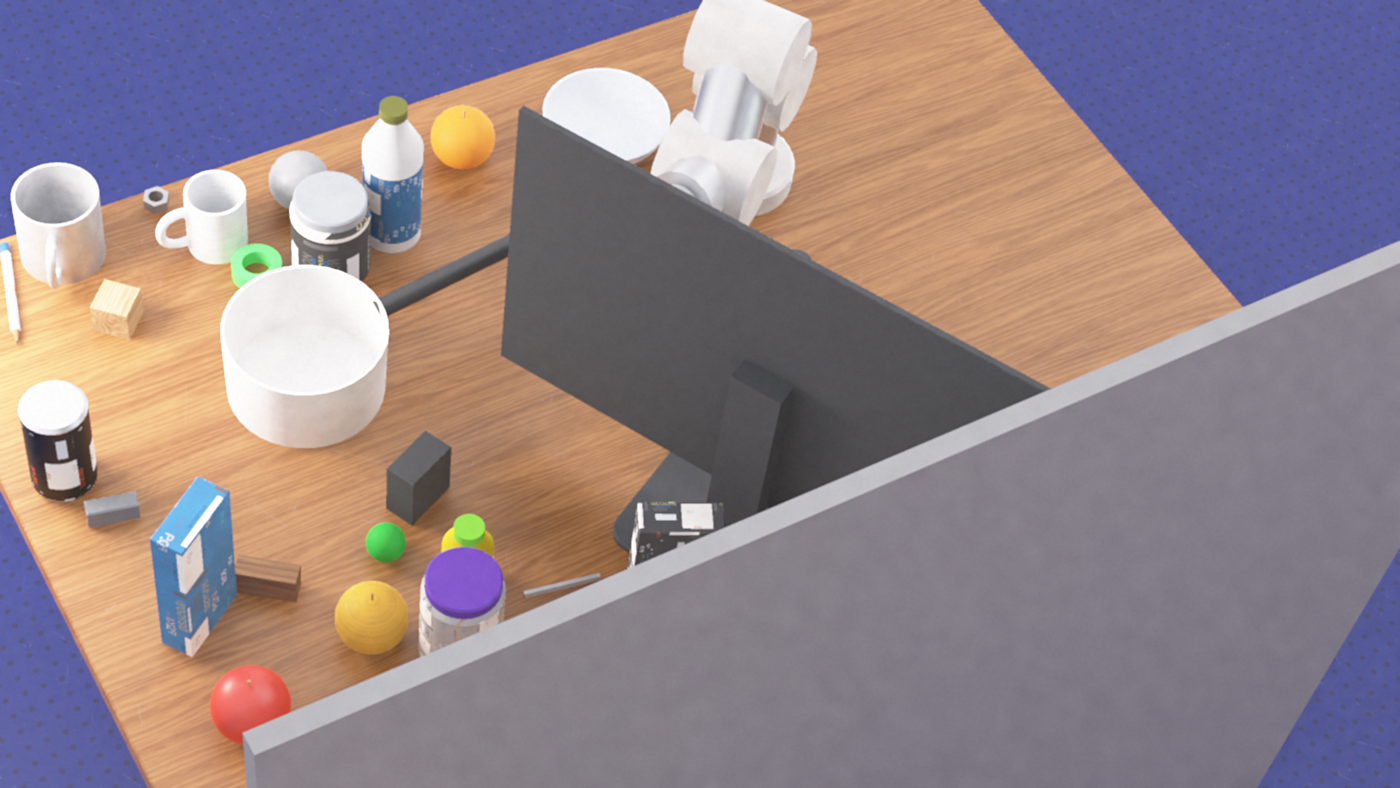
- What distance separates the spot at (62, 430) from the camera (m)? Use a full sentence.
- The distance between the lens and the spot at (62, 430) is 2.41 metres.
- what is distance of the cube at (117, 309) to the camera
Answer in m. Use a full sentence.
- In this image, the depth of the cube at (117, 309) is roughly 2.61 metres.
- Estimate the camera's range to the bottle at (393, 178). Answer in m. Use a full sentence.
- The bottle at (393, 178) appears at a camera distance of 2.65 metres.
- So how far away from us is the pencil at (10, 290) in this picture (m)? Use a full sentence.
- In this image, the depth of the pencil at (10, 290) is roughly 2.65 metres.
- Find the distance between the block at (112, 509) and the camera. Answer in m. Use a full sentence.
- Along the camera's viewing axis, the block at (112, 509) is 2.48 metres out.
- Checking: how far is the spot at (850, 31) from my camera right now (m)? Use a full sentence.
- The z-distance from the camera to the spot at (850, 31) is 3.04 metres.
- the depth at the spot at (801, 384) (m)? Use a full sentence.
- The image puts the spot at (801, 384) at a depth of 2.33 metres.
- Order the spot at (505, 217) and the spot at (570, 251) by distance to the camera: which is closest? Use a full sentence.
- Of the spot at (505, 217) and the spot at (570, 251), the one in front from the camera's view is the spot at (570, 251).
